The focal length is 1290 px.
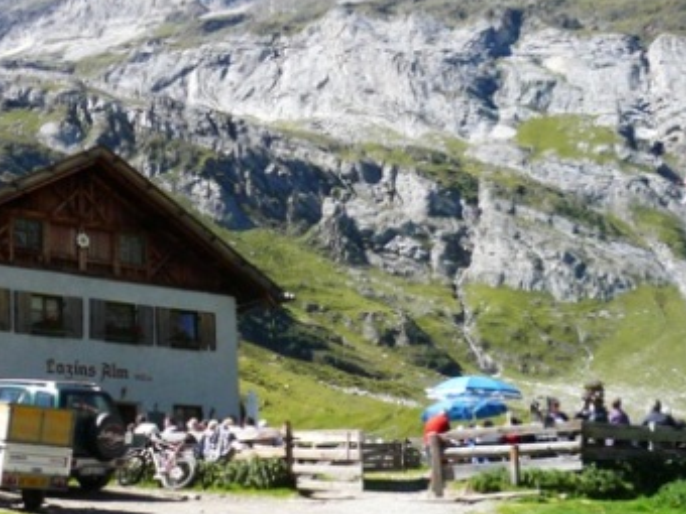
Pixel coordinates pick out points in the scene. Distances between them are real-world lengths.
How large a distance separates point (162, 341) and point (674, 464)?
19790 mm

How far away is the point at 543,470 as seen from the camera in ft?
91.1

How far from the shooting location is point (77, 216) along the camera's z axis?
4213 centimetres

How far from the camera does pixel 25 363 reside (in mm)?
39810

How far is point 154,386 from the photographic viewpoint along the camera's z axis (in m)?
43.0

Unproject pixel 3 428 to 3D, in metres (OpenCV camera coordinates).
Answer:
(-6.35, 3.21, 23.54)

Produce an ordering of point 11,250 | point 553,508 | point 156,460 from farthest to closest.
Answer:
point 11,250 > point 156,460 > point 553,508

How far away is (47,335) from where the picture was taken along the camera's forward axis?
4057 cm

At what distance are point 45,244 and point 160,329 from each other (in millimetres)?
5111

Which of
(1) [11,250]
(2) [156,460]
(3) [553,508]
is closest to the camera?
(3) [553,508]

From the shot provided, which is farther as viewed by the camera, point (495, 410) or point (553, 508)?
point (495, 410)

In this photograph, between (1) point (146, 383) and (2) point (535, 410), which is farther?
(1) point (146, 383)

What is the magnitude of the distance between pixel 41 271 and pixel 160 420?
617cm

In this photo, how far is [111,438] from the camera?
28.2m

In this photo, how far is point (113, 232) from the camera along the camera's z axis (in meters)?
43.2

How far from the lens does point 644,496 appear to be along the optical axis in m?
27.3

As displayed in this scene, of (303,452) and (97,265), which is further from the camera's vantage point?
(97,265)

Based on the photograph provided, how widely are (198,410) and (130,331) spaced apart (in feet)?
12.3

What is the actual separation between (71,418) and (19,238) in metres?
17.6

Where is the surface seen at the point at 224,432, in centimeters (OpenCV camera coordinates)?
(-306, 456, 3319)

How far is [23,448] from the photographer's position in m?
23.5

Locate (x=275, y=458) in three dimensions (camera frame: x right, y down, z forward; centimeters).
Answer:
(-164, 488, 3102)

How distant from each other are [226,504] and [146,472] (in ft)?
20.5
